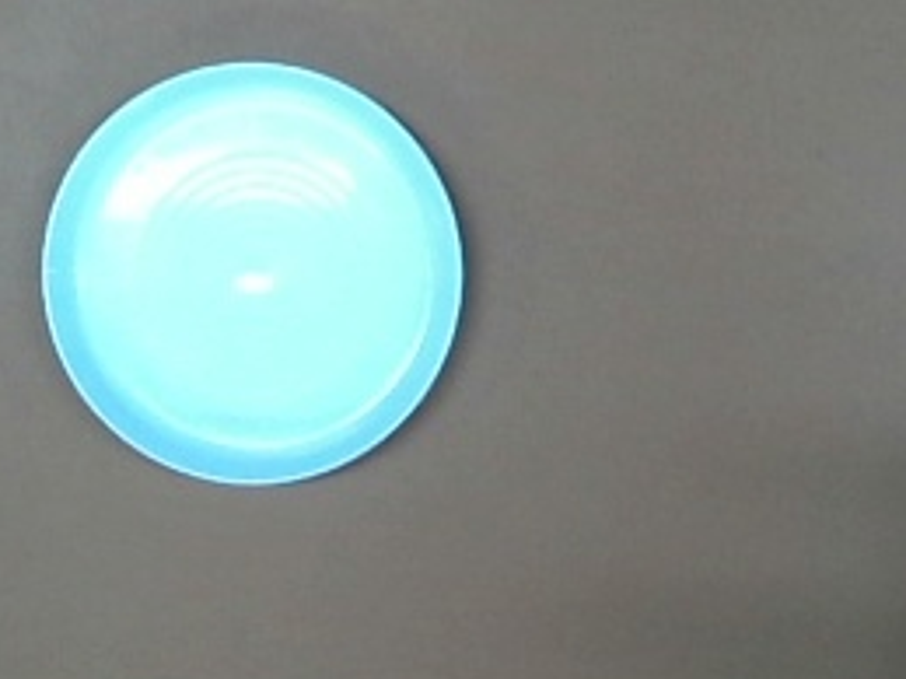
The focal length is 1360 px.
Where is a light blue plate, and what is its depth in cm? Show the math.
Location: (253, 236)
Opposite edges: (251, 64), (251, 484)
Apparent span = 484 - 64 = 420 px
Actual span ≈ 18.6 cm
Depth = focal length · actual span / apparent span = 1360 · 18.6 / 420 = 60.2 cm
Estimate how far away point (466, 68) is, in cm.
61.0
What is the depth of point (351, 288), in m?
0.609
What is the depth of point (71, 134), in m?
0.614
